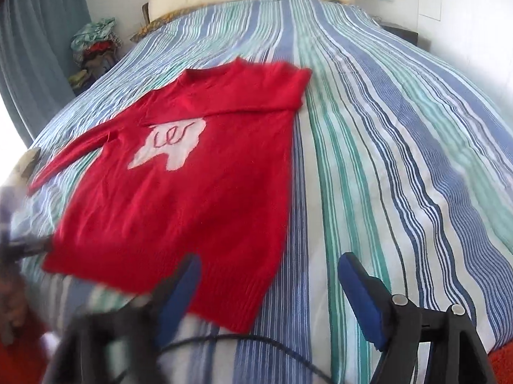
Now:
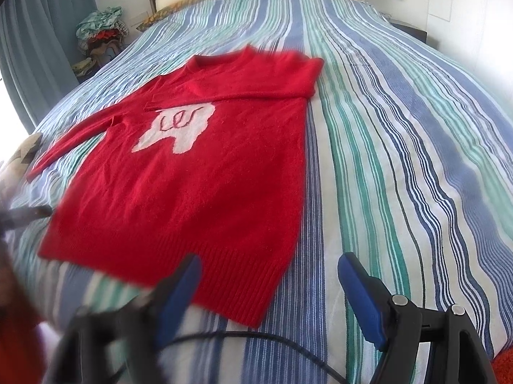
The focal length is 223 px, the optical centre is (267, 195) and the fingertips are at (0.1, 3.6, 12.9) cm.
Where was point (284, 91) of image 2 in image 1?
[272, 105]
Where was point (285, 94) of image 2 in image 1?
[273, 107]
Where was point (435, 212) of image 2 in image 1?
[420, 219]
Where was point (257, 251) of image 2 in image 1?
[246, 264]
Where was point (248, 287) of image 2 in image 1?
[238, 296]
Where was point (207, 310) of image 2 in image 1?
[201, 319]
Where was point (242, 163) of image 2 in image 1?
[231, 179]
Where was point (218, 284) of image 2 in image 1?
[210, 294]
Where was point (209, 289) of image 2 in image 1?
[203, 299]
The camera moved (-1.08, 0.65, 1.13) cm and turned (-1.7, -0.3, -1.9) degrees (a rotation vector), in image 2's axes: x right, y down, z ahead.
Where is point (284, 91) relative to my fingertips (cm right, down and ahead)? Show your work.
In image 1: (272, 105)
Lens distortion: small
With the camera's turn undone = (272, 105) rotated by (1.7, 0.3, 1.9) degrees = (276, 97)
Disparity in x = 276 - 284 = -8 px, too small to triangulate
Depth ≈ 29.2 cm
Right of the camera ≈ 2.4 cm
Down from the camera ≈ -14.7 cm
From the fingertips = (right, down, depth) - fingertips = (2.4, -14.7, 29.2) - (0.1, 3.6, 12.9) = (2.3, -18.3, 16.3) cm
Would closing now pinch that exact spot? no
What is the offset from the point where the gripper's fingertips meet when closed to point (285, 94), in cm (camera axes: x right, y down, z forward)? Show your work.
In image 1: (273, 107)
Lens distortion: small
With the camera's turn undone = (273, 107) rotated by (1.7, 0.3, 1.9) degrees = (277, 100)
Disparity in x = 277 - 285 = -8 px, too small to triangulate
Depth ≈ 28.9 cm
Right of the camera ≈ 2.5 cm
Down from the camera ≈ -14.2 cm
From the fingertips = (right, down, depth) - fingertips = (2.5, -14.2, 28.9) - (0.1, 3.6, 12.9) = (2.4, -17.8, 16.0) cm
Would closing now pinch that exact spot? no
